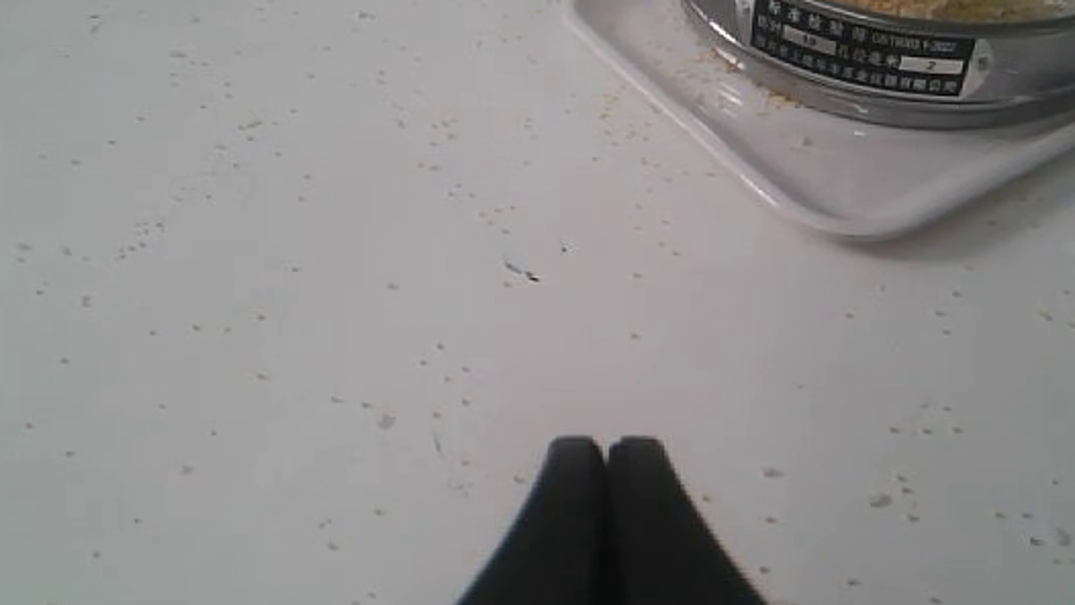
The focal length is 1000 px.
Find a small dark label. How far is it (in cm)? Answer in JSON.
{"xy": [830, 48], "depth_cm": 34.3}
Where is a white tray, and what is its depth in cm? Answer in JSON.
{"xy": [845, 176], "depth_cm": 34.5}
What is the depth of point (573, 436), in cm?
26.8
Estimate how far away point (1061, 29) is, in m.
0.32
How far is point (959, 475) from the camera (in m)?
0.26
